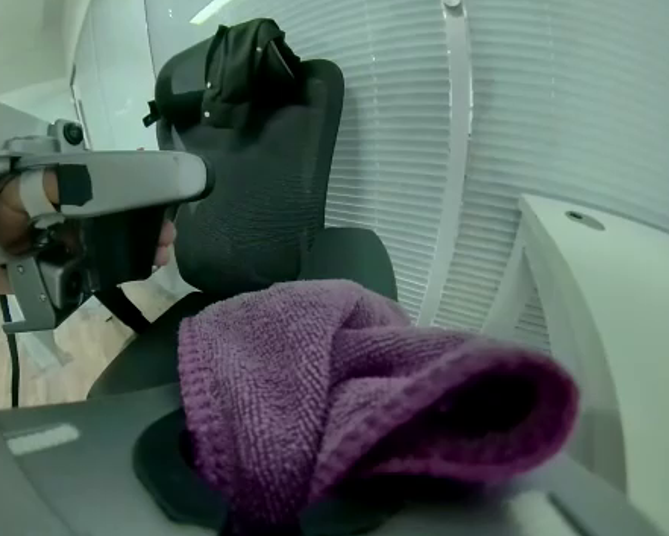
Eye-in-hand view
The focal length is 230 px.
> how far is the spot at column 305, row 213 from the dark garment seen at column 241, row 69 in real life
Around 0.328 metres
> how far is the spot at column 307, row 239 from the spot at column 261, row 148 in real life
Around 0.233 metres
> how far is the spot at column 349, row 223 from the spot at column 439, row 293 in real life
Around 0.296 metres
> how far is the spot at column 278, row 132 from the spot at column 405, row 233 in real life
Around 0.376 metres
> Depth ordering question: the dark garment seen at column 241, row 69 in front of the spot at column 405, row 233 relative to the camera? True or false?
True
